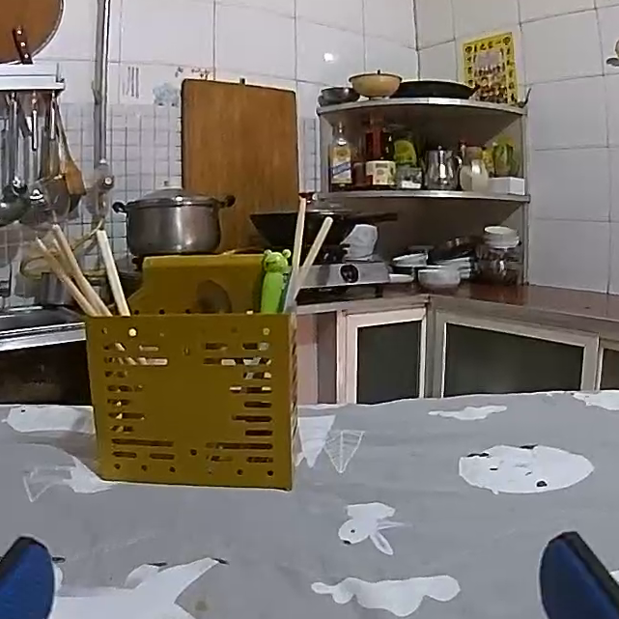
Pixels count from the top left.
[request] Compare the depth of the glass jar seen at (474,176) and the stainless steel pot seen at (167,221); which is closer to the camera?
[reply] the stainless steel pot
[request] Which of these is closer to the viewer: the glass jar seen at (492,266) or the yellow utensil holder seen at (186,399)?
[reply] the yellow utensil holder
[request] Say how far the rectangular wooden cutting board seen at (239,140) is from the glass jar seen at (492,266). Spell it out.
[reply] ninety-six centimetres
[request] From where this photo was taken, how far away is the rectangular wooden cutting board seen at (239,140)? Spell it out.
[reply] one hundred eighty-six centimetres
